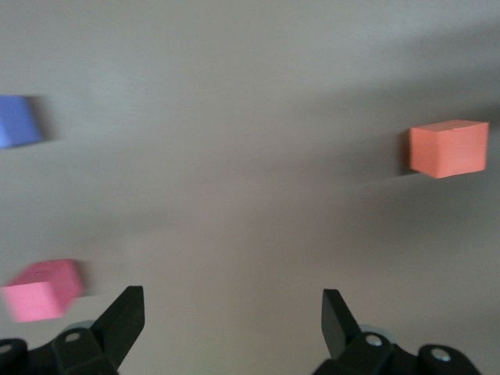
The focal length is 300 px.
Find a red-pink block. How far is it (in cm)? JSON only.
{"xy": [43, 290], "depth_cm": 40.4}
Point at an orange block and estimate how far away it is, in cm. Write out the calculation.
Pixel: (449, 148)
Edges: (449, 121), (449, 176)
Apparent size = 176 - 121 = 55 px
Physical size ~ 7.4 cm
Distance from the camera = focal length * physical size / apparent size = 300 * 7.4 / 55 = 40.4 cm
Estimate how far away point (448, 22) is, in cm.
38.3
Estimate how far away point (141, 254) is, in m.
0.46
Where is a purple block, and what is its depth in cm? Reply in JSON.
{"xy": [19, 120], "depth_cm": 37.3}
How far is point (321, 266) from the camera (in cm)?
47.8
